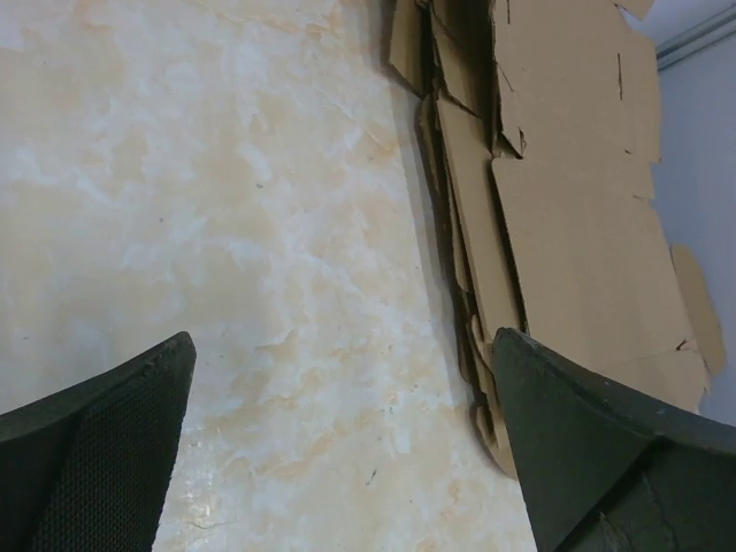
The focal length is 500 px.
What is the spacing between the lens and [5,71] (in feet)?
0.673

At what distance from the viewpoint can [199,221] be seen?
25.0 centimetres

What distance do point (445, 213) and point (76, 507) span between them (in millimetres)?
337

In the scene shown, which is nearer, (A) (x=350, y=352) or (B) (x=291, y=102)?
(A) (x=350, y=352)

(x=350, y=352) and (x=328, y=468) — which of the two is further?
(x=350, y=352)

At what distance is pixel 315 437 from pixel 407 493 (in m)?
0.076

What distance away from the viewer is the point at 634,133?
0.635 metres

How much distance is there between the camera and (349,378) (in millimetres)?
290

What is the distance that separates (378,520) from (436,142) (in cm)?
27.0

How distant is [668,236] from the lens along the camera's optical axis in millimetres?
768

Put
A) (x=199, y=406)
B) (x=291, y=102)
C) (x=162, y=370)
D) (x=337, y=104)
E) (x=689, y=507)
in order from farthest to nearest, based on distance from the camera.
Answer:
(x=337, y=104) → (x=291, y=102) → (x=199, y=406) → (x=162, y=370) → (x=689, y=507)

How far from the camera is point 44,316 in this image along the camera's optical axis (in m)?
0.192

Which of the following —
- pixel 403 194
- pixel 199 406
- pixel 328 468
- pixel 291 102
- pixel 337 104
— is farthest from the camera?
pixel 403 194

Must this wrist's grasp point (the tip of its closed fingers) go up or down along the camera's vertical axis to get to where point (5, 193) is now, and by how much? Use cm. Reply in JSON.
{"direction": "up", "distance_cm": 5.3}

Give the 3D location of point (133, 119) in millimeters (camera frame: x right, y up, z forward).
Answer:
(-116, 78, 240)

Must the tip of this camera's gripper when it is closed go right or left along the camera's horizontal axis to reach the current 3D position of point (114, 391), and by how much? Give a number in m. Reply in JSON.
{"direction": "left", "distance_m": 0.043}

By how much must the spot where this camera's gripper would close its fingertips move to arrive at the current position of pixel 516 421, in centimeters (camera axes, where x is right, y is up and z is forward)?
(4.5, -1.8, -2.0)

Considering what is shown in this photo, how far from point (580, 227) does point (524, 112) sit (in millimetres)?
118

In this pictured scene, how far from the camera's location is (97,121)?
227 millimetres

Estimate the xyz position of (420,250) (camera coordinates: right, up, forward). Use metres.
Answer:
(0.038, 0.019, 0.366)

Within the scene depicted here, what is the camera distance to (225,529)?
8.66 inches

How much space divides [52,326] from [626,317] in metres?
0.481

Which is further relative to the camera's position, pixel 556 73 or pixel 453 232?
pixel 556 73

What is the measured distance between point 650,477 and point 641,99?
2.330 ft

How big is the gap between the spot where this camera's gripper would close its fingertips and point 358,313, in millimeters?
159

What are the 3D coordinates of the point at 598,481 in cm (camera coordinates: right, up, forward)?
(4.0, -3.6, 8.8)

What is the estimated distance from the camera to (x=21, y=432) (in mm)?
73
